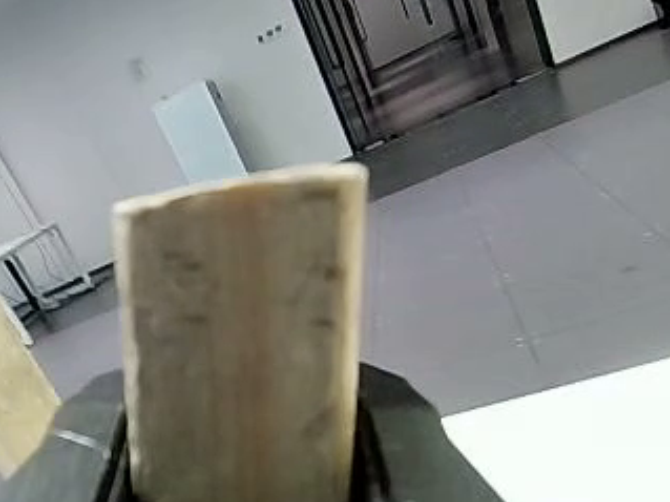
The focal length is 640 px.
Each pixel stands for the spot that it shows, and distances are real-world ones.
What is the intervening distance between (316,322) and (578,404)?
387mm

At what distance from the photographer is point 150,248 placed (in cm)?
6.2

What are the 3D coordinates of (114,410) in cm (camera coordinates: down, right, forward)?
(1.9, -2.6, 7.1)

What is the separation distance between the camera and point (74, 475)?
0.061 m

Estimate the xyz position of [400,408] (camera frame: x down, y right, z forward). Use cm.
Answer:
(1.8, 0.8, 7.4)

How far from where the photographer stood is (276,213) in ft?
0.209

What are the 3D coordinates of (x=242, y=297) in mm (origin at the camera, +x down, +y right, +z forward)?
(5, -9, 64)

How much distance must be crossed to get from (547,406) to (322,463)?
387 millimetres

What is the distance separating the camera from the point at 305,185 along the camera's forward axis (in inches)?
2.52

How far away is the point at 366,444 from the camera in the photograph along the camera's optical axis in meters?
0.070

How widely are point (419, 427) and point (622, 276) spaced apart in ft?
5.955

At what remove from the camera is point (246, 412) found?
0.065 m

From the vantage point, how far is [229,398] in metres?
0.064

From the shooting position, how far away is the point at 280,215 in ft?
0.210

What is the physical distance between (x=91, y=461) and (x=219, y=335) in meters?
0.020

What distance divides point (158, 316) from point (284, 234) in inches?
0.60

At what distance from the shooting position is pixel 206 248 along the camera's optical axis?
6.3cm
